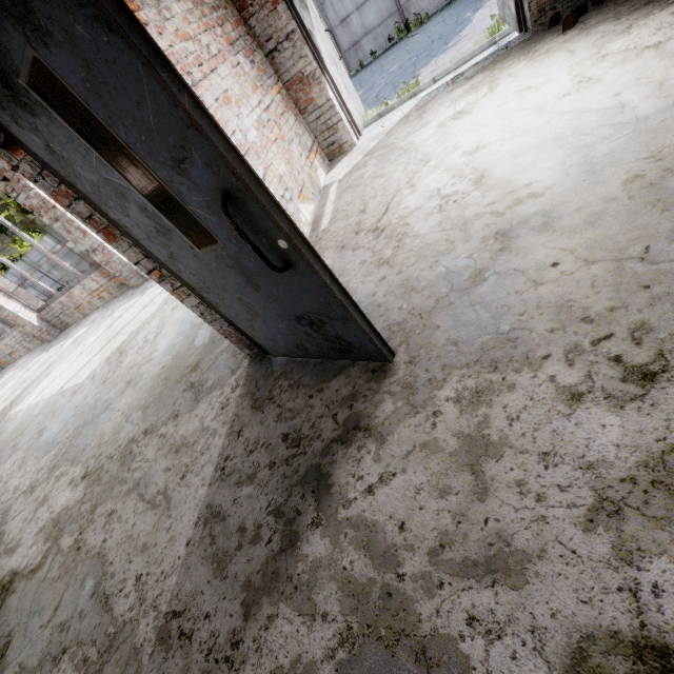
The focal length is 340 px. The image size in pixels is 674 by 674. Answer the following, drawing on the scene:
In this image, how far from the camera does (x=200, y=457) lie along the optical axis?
8.41 feet

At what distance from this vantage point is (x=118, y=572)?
229 cm

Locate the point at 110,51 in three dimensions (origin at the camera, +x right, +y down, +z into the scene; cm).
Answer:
(-72, -91, 107)

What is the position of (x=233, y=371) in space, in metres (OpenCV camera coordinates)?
(-0.95, 0.31, 3.07)

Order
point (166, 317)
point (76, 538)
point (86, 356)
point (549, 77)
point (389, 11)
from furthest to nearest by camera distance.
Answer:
point (389, 11) > point (86, 356) > point (166, 317) > point (549, 77) > point (76, 538)

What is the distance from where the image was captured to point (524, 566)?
118 centimetres

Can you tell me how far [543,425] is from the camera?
4.62ft

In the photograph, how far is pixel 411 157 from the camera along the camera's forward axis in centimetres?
377

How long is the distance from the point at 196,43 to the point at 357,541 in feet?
14.1

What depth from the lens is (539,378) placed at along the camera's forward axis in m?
1.54

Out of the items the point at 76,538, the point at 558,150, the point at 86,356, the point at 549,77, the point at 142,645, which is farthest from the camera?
the point at 86,356

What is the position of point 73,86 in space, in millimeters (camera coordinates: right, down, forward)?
(-984, -933, 1257)

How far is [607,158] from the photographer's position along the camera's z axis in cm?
213

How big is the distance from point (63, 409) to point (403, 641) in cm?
594

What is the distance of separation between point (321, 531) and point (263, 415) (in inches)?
39.0

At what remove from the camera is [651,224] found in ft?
5.55

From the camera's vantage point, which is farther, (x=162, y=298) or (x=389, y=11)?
(x=389, y=11)

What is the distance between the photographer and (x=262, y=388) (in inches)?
105

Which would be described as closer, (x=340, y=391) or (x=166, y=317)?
(x=340, y=391)

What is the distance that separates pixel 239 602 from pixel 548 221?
108 inches

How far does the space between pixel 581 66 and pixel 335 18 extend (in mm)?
16870

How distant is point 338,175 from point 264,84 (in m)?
1.37
